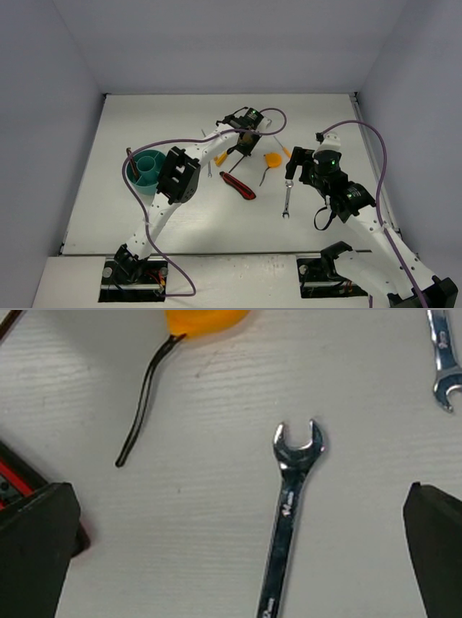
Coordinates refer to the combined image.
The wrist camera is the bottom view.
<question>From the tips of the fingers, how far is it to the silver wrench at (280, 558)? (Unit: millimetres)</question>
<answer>around 170 millimetres</answer>
